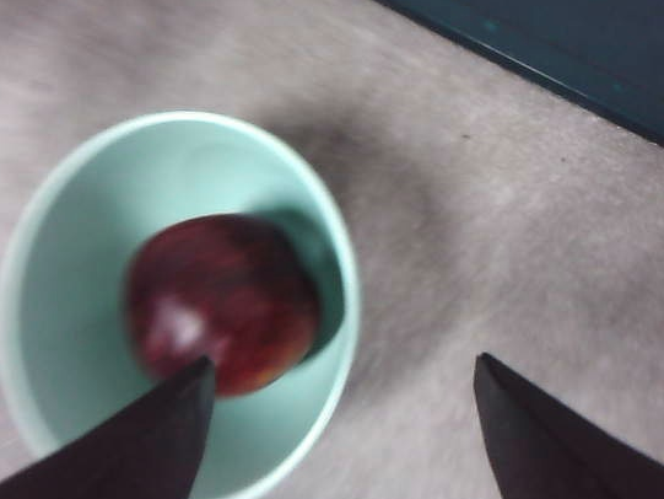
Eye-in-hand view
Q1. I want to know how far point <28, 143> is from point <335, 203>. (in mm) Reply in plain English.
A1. The segment joining point <28, 143> and point <335, 203> has a length of 152mm.

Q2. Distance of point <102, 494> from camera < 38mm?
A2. no

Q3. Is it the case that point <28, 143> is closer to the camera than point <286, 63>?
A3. no

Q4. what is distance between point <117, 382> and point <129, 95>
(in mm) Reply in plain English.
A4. From point <117, 382> to point <129, 95> it is 124mm.

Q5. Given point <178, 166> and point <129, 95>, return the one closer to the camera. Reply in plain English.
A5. Looking at point <178, 166> and point <129, 95>, the camera sits closer to point <178, 166>.

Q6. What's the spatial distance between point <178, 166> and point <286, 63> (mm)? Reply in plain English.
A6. The distance separating point <178, 166> and point <286, 63> is roughly 66mm.

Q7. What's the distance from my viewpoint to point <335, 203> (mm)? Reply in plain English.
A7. Looking through the camera, point <335, 203> is about 214mm away.

